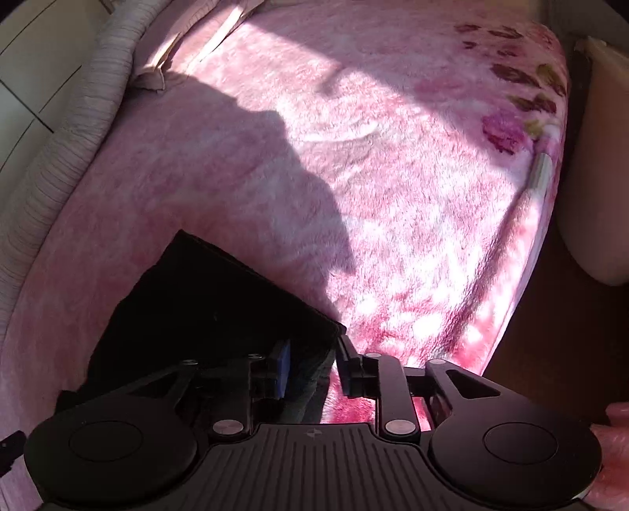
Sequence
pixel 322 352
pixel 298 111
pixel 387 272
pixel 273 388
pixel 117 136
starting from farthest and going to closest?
pixel 117 136 → pixel 298 111 → pixel 387 272 → pixel 322 352 → pixel 273 388

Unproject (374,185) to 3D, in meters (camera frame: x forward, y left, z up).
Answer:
(0.238, -0.049, 0.072)

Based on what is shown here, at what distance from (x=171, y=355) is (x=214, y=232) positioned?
0.13 meters

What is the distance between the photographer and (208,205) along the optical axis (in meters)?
0.31

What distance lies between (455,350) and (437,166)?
0.499 feet

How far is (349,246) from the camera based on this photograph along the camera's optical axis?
22.4cm

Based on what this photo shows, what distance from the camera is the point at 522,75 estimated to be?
0.23 m

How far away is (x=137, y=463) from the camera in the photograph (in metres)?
0.04

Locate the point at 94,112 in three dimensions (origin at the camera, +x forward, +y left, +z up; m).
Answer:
(0.490, 0.556, 0.397)

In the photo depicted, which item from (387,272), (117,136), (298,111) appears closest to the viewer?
(387,272)

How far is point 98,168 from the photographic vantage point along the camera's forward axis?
0.51m

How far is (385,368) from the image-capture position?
0.09m

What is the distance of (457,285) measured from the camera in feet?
0.61

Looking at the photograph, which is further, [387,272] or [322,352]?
[387,272]

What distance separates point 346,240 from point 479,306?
111 millimetres

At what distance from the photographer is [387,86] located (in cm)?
29.0

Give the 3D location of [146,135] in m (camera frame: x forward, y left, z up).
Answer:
(0.470, 0.344, 0.274)

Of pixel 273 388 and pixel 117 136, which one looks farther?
pixel 117 136

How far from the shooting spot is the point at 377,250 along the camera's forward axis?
215mm

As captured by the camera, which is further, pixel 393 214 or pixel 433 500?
pixel 393 214

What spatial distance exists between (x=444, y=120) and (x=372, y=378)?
0.852 ft

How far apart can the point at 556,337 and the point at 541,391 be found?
141 millimetres
